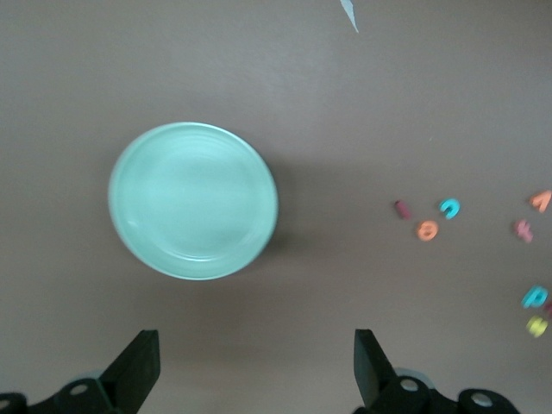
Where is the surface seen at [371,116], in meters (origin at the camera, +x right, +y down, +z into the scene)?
(0.114, -0.116, 0.411)

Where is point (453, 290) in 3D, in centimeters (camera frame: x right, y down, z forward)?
(25.3, 11.5, 48.1)

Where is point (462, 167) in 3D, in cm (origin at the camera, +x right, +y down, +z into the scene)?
(24.0, -5.6, 43.3)

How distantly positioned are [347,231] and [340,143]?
0.384 feet

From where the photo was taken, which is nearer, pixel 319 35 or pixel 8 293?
pixel 319 35

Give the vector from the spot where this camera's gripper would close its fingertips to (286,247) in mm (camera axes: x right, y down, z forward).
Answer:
(21, -13, 286)

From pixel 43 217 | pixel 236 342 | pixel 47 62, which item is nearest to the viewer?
pixel 47 62

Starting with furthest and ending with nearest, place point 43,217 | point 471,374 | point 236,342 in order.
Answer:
point 471,374, point 236,342, point 43,217

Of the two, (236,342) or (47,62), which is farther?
(236,342)

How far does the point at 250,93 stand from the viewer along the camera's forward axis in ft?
1.300

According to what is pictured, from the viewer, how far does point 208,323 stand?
473 millimetres

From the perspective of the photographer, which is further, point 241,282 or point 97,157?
point 241,282

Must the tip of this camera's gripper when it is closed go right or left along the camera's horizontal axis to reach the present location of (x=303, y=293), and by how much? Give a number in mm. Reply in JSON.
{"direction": "right", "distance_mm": 45}

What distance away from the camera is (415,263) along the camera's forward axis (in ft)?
1.531

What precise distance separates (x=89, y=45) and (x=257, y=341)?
43.4 cm

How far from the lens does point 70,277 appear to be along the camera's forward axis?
44.4cm

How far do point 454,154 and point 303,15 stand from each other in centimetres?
25.5

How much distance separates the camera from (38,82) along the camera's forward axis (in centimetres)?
38.0

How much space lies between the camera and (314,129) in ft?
1.350

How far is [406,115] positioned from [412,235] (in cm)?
16.1

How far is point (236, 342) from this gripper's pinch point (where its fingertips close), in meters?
0.349

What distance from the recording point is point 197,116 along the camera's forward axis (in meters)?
0.400

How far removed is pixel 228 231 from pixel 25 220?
0.848 ft

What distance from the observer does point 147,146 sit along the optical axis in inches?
15.35

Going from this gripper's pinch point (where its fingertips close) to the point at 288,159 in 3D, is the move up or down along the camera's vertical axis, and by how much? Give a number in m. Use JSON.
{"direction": "up", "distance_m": 0.127}

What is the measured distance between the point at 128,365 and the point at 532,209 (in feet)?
1.724

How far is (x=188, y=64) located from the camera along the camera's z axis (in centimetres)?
38.4
